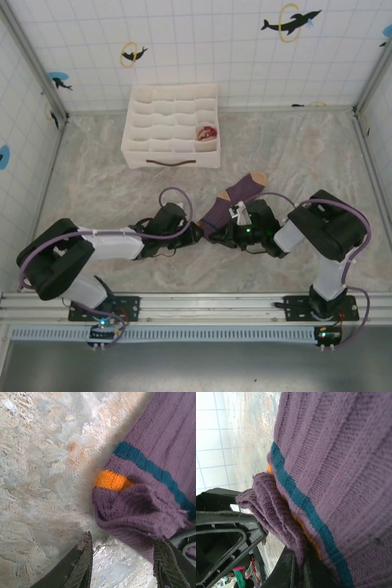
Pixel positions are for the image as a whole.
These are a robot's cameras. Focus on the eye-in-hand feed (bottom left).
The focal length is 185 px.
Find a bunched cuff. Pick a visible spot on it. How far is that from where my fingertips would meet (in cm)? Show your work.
Where the fingertips would meet: at (123, 544), depth ≈ 9.6 cm
Bunched cuff: at (135, 509), depth ≈ 10.5 cm
Forward = object depth - fingertip depth = 10.5 - 9.6 = 0.9 cm
Right of the fingertips ≈ 0.7 cm
Down from the fingertips ≈ -1.7 cm
Straight-line distance = √(forward² + right² + down²) = √(0.9² + 0.7² + (-1.7)²) = 2.0 cm
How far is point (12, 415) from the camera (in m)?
0.07
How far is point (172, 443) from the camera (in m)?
0.13
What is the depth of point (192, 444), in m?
0.14
